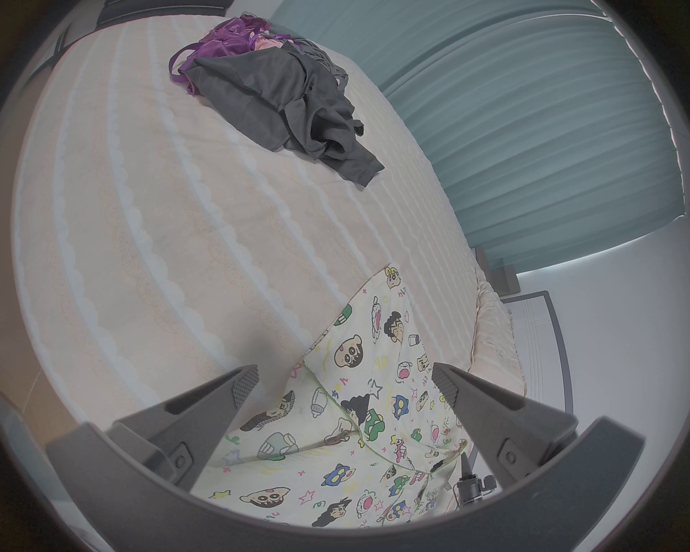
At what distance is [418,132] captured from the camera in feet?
3.458

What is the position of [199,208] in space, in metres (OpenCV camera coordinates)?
(-0.149, -0.070, 0.155)

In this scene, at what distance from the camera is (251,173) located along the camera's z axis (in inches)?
7.98

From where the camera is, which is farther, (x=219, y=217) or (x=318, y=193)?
(x=318, y=193)

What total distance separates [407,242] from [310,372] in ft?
1.156

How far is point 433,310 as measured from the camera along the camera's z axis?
439mm

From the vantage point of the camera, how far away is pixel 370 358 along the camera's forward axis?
0.812ft

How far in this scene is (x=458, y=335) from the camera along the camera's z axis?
53.7cm

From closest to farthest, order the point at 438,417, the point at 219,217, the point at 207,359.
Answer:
the point at 207,359 → the point at 219,217 → the point at 438,417

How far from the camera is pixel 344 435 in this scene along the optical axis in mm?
190

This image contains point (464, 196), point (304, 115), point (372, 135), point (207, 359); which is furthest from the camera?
point (464, 196)

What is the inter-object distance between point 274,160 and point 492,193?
1463 mm

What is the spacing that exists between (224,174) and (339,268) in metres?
0.193

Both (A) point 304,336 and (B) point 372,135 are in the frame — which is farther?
(B) point 372,135

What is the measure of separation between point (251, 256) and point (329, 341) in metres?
0.133

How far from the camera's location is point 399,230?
411 millimetres

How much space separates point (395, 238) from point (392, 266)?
7.9 centimetres

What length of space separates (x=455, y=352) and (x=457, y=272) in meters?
0.335

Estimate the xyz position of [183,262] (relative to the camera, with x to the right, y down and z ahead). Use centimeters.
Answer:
(-14.8, -1.2, 13.8)

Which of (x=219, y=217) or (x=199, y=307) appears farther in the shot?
(x=219, y=217)

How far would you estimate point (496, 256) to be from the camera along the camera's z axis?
1.319 meters

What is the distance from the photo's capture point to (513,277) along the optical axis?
1.172 meters

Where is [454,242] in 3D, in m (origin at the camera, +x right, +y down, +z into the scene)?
(0.500, -0.153, 0.765)
